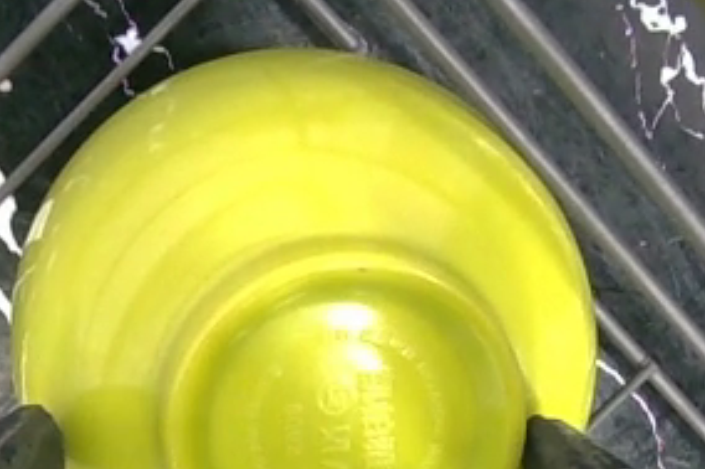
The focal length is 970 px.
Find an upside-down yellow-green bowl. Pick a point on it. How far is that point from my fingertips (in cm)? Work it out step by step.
Where the fingertips would meet: at (298, 435), depth: about 14.9 cm
Upside-down yellow-green bowl: at (304, 202), depth: about 13.2 cm
Forward = object depth - fingertip depth = 13.2 - 14.9 = -1.7 cm
Right of the fingertips: about 0.1 cm
Down from the fingertips: about -3.4 cm
Distance = sqrt(forward^2 + right^2 + down^2) = sqrt((-1.7)^2 + 0.1^2 + (-3.4)^2) = 3.8 cm
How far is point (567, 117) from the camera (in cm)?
21.8
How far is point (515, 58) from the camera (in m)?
0.214
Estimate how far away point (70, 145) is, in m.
0.206
